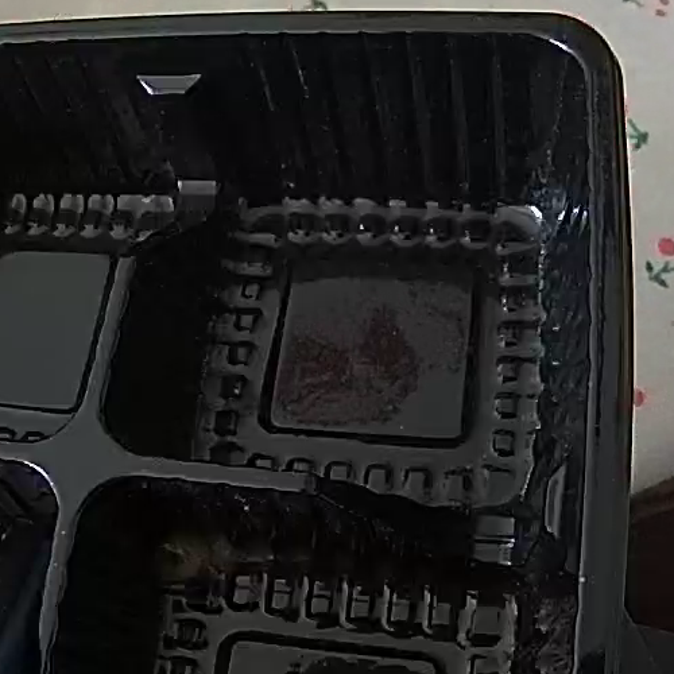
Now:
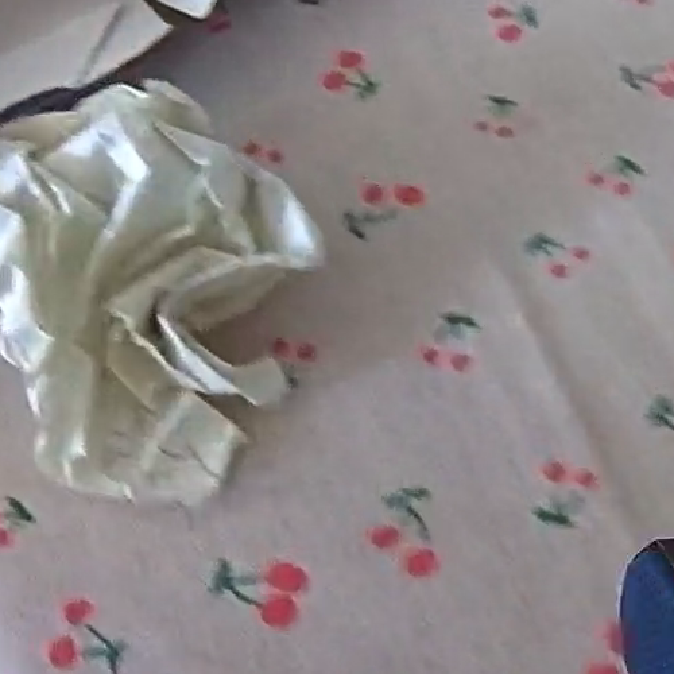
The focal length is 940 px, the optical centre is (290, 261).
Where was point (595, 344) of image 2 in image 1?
hidden
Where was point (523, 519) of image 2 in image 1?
out of view
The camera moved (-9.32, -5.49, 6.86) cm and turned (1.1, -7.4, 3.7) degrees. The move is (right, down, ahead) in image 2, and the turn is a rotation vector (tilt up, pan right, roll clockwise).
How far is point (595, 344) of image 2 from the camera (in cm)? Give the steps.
Same point in image 1: hidden, so can't triangulate
Depth: about 18.7 cm
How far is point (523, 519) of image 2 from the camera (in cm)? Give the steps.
Same point in image 1: out of view, so can't triangulate
Depth: about 17.5 cm
